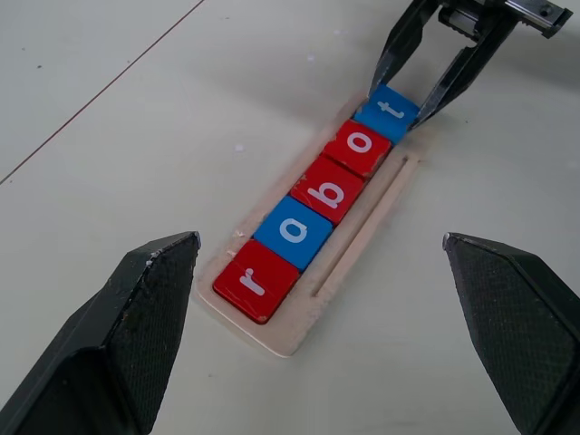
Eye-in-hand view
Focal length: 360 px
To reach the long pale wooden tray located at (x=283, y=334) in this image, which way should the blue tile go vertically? down
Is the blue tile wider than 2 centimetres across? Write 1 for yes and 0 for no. 1
